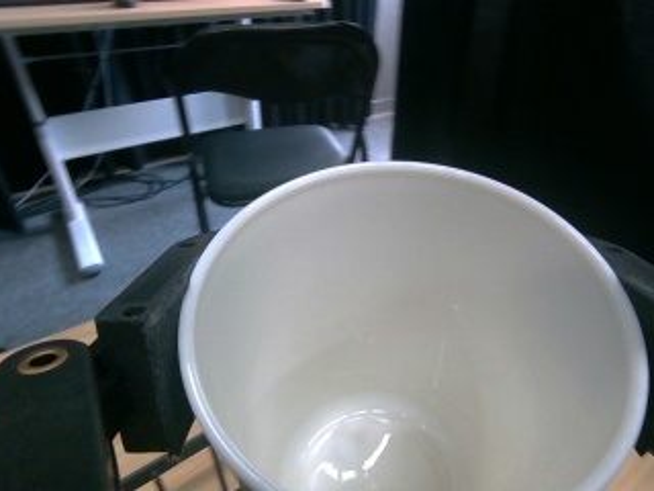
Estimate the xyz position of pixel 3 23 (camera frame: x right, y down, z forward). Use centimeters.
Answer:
(-77.8, -53.4, 110.7)

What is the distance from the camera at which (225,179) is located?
1.04 m

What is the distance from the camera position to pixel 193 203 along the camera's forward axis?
5.932 feet

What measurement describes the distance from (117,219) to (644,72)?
171.1 centimetres

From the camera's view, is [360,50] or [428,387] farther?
[360,50]

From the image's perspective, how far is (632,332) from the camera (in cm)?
6.7

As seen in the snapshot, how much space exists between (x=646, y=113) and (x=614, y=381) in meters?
1.19

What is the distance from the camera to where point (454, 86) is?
1317 millimetres

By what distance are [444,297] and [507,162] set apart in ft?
4.59

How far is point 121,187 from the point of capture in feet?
6.29

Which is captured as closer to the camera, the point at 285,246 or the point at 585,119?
the point at 285,246

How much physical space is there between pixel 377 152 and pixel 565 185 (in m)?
1.03

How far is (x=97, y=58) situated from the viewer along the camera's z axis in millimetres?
1694

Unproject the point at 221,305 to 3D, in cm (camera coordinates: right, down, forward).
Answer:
(-1.9, 1.1, 8.1)

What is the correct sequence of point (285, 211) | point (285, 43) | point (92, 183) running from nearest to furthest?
point (285, 211) < point (285, 43) < point (92, 183)

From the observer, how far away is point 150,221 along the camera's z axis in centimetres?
170.0

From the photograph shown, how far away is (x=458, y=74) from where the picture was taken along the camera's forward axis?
1.30m

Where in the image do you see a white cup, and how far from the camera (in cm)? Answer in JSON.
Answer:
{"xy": [413, 338], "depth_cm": 11.0}
